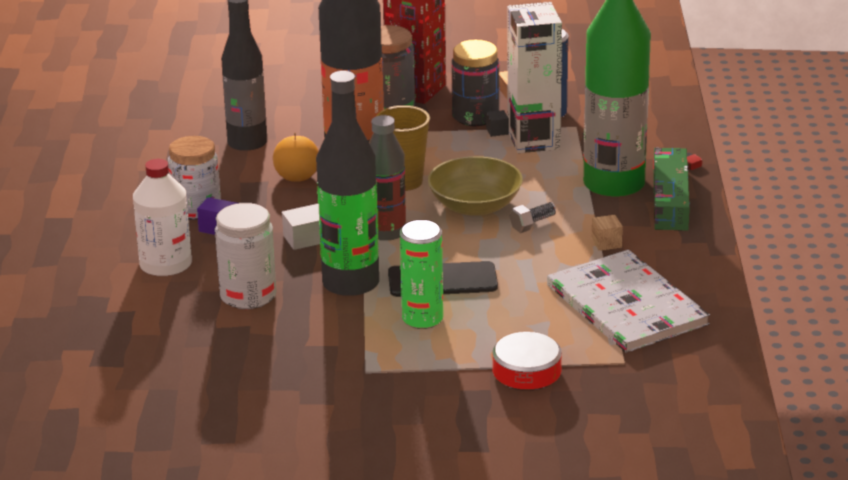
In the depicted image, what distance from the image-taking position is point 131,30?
11.707 feet

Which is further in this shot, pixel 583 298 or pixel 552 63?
pixel 552 63

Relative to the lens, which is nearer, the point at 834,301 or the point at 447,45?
the point at 447,45

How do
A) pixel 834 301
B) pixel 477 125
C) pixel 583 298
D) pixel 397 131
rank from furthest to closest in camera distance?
pixel 834 301 → pixel 477 125 → pixel 397 131 → pixel 583 298

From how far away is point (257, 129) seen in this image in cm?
319.4

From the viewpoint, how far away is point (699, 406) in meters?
2.62

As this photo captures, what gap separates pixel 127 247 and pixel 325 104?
14.48 inches

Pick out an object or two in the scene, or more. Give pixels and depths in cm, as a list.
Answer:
- bowl [475,184]: 308.1 cm
- bolt [530,216]: 297.1 cm

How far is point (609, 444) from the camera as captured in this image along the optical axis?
2.56 m

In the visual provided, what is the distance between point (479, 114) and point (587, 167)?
243 mm

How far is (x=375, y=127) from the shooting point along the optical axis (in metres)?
2.90

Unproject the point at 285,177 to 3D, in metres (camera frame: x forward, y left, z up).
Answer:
(3.102, 0.197, 0.089)

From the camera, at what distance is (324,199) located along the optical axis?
279.0cm

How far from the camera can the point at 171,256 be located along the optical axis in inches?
113.95

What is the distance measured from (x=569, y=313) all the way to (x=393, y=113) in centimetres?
45.8

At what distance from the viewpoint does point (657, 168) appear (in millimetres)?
3058

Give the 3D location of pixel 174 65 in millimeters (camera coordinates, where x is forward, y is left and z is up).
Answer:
(3454, 396, 277)

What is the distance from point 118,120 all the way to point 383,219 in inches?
21.80
